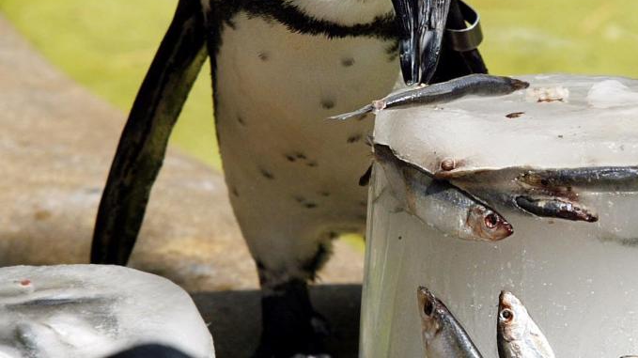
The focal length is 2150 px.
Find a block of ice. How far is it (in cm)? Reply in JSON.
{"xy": [597, 123], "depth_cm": 127.0}
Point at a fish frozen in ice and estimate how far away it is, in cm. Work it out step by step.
Location: (443, 93)
Edge pixels: (329, 117), (526, 82)
Size in pixels = √((526 - 329)² + (117 - 82)²) = 200 px
Physical size ≈ 12.4 cm
Depth = focal length · physical size / size in pixels = 2150 · 12.4 / 200 = 133.3 cm
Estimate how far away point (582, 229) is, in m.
1.224
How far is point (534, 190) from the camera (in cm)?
122.2
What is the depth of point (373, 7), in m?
1.531
